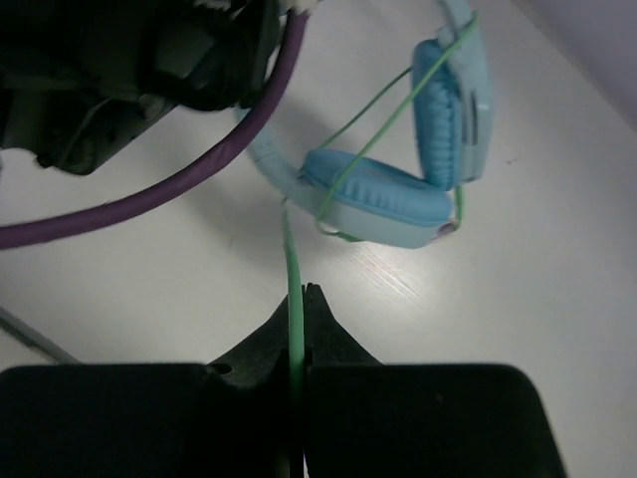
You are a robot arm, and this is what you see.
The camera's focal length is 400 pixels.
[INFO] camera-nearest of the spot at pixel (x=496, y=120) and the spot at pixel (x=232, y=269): the spot at pixel (x=232, y=269)
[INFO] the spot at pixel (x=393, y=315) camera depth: 47.2 cm
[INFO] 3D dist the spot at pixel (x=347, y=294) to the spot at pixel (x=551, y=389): 31.5 cm
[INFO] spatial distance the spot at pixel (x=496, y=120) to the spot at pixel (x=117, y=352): 53.7 cm
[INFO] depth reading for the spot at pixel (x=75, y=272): 39.0 cm
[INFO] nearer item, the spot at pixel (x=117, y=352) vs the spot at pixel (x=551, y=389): the spot at pixel (x=117, y=352)
